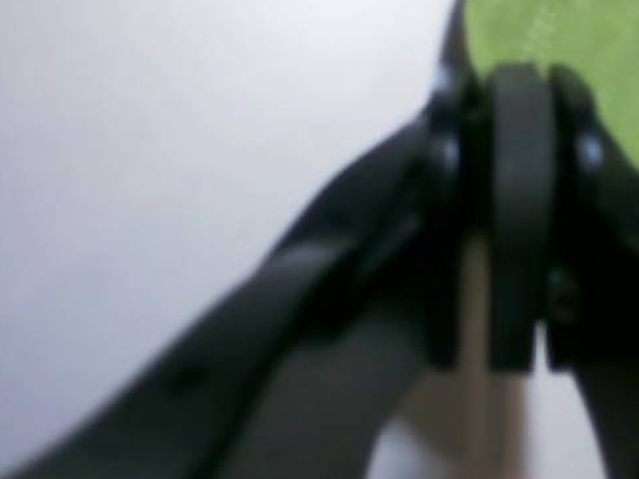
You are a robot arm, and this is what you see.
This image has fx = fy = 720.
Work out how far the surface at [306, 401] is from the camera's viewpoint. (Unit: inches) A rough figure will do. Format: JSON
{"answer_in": 3}
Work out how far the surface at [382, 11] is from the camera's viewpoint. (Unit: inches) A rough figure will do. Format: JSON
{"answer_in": 5}
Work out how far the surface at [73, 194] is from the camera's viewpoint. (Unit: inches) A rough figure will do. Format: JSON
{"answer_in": 5}
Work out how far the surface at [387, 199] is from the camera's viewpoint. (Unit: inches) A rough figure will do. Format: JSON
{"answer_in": 3}
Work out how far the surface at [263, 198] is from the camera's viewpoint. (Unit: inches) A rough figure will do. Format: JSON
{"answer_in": 5}
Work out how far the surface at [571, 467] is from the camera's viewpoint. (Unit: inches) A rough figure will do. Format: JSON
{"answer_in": 5}
